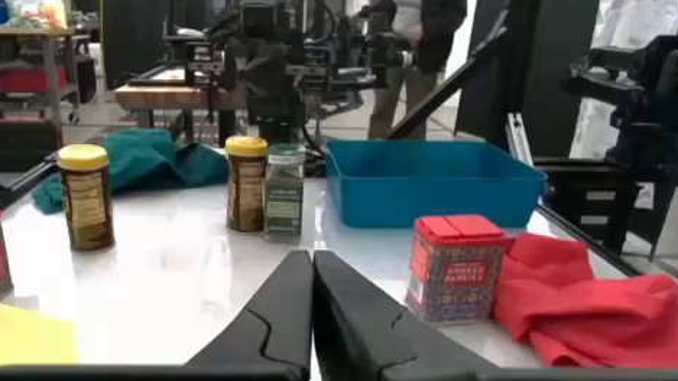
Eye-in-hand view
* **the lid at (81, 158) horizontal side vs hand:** Left
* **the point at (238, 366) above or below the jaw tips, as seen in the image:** Below
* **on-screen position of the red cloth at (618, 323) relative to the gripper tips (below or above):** Below
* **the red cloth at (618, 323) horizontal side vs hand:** Right
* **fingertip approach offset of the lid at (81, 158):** 37.0cm
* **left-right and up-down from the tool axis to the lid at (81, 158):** Left by 20.9cm and down by 7.5cm
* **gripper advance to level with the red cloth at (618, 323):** 21.0cm
